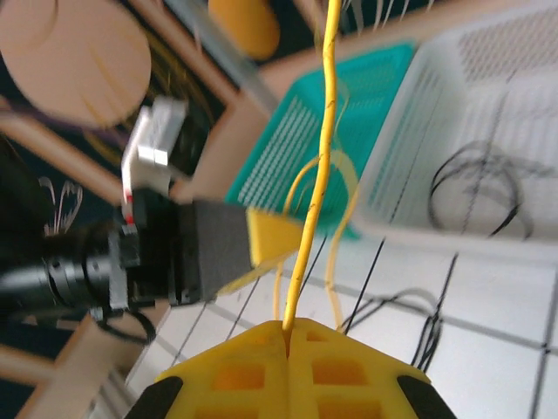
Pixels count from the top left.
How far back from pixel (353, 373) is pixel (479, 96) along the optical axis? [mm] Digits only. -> 449
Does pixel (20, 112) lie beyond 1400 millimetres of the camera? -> nope
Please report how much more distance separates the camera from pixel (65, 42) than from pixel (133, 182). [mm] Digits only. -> 406
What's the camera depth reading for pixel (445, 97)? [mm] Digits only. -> 520
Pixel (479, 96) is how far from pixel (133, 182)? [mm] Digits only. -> 525
